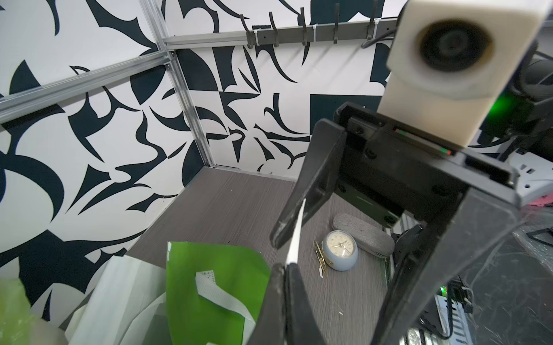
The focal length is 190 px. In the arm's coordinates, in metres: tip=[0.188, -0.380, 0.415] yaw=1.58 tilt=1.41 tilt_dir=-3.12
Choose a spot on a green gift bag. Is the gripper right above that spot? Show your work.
Green gift bag: pixel (202, 324)
Going straight down, the gripper lands: below the picture
Gap right in the picture ≈ -0.116 m
Gap up in the picture ≈ 0.039 m
Picture right, in the arm's axes = (cos(yaw), sin(yaw)) = (cos(1.58), sin(1.58)) = (-0.009, 1.000)
Picture up, in the arm's axes = (-sin(yaw), cos(yaw)) = (-1.000, -0.009)
Move = gap right · picture right + gap up · picture up = -0.116 · (-0.009, 1.000) + 0.039 · (-1.000, -0.009) = (-0.038, -0.116) m
Target = tip + move = (0.188, -0.380) + (-0.038, -0.116) = (0.150, -0.496) m
Length of the move = √((-0.038)² + (-0.116)²) = 0.122 m
Lined up (within 0.02 m)? 0.122 ≥ 0.02, so no
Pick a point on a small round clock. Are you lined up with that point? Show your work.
Small round clock: pixel (340, 249)
Going straight down, the gripper lands: below the picture
Gap right in the picture ≈ 0.112 m
Gap up in the picture ≈ 0.222 m
Picture right, in the arm's axes = (cos(yaw), sin(yaw)) = (cos(1.58), sin(1.58)) = (-0.009, 1.000)
Picture up, in the arm's axes = (-sin(yaw), cos(yaw)) = (-1.000, -0.009)
Move = gap right · picture right + gap up · picture up = 0.112 · (-0.009, 1.000) + 0.222 · (-1.000, -0.009) = (-0.223, 0.110) m
Target = tip + move = (0.188, -0.380) + (-0.223, 0.110) = (-0.035, -0.270) m
Length of the move = √((-0.223)² + 0.110²) = 0.249 m
Lined up (within 0.02 m)? 0.249 ≥ 0.02, so no
